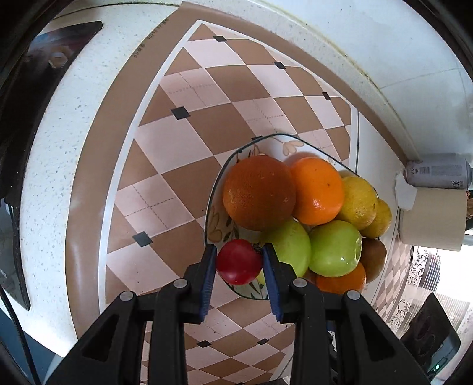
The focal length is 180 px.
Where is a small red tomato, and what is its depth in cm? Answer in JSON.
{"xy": [239, 261], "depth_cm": 10.9}
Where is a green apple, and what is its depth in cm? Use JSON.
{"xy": [288, 252], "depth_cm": 12.7}
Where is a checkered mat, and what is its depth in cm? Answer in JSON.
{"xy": [183, 165], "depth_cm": 15.3}
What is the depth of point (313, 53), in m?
0.187
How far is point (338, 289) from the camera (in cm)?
15.4
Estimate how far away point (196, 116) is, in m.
0.153
